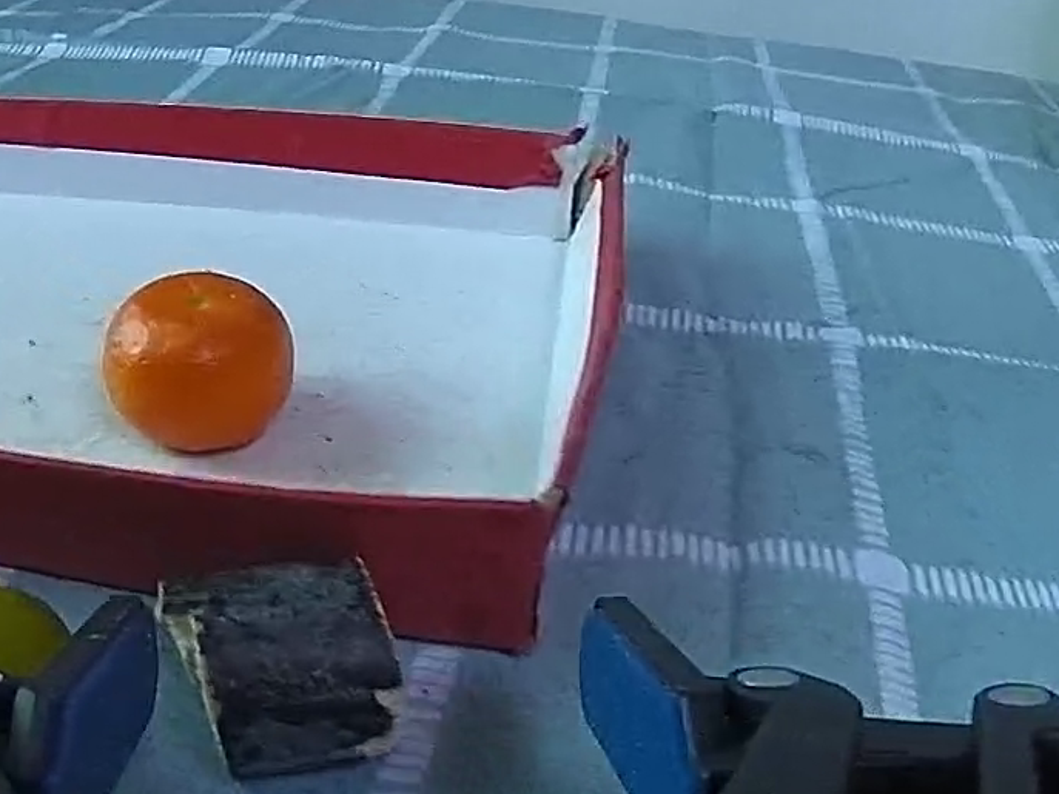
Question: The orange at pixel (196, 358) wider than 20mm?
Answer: yes

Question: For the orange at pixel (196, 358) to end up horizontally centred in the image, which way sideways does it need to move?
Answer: right

